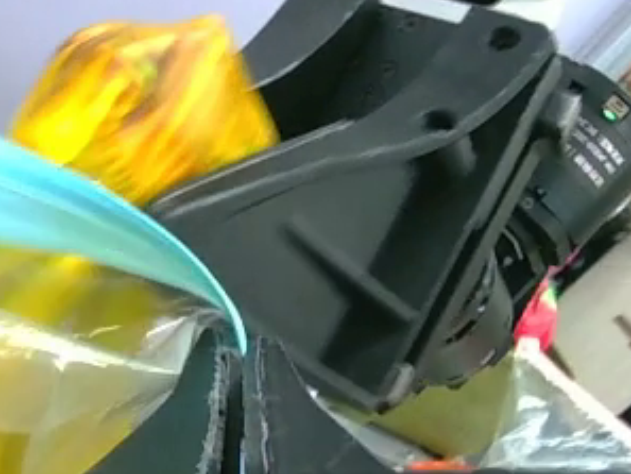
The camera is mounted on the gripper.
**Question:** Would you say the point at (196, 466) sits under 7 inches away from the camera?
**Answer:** Yes.

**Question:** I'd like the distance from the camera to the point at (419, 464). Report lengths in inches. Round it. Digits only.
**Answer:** 33

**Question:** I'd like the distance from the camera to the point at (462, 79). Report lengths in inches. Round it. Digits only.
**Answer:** 8

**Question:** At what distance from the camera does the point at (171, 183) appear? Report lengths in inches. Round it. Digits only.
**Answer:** 6

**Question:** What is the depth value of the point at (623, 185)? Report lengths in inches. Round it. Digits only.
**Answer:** 11

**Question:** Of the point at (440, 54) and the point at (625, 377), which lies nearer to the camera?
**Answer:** point at (440, 54)

